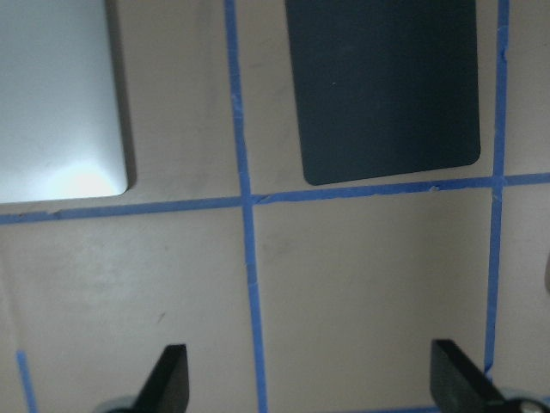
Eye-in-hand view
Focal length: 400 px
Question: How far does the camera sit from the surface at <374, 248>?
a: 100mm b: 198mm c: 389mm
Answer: c

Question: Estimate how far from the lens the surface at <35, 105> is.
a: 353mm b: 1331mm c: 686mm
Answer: a

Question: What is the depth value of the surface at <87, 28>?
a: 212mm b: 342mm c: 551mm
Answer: b

